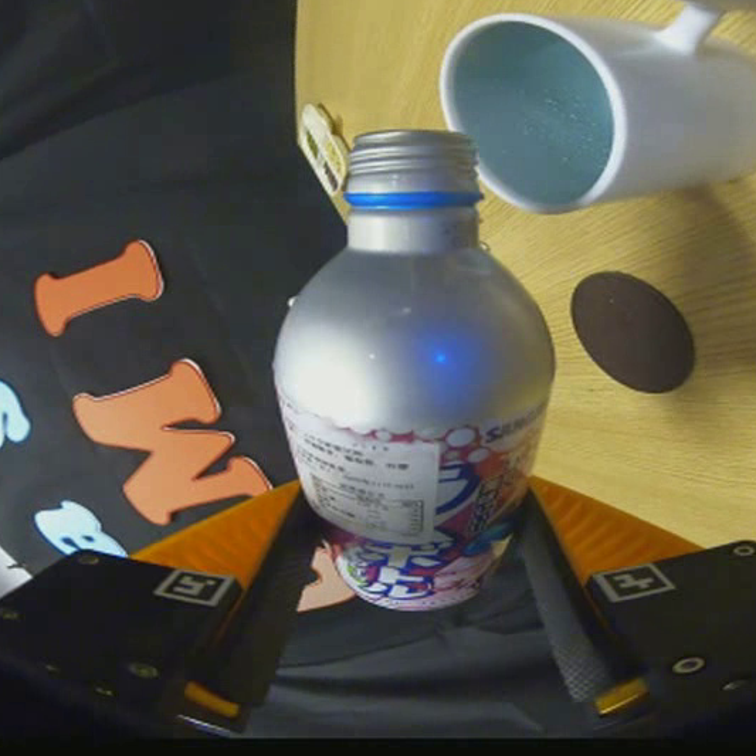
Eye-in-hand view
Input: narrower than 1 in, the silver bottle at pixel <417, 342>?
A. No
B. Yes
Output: A. No
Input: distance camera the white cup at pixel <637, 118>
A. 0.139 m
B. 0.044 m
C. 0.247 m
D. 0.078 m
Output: D. 0.078 m
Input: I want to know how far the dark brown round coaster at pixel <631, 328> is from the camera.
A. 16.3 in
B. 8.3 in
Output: B. 8.3 in
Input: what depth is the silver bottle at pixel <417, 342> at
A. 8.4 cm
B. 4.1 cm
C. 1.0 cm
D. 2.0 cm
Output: A. 8.4 cm
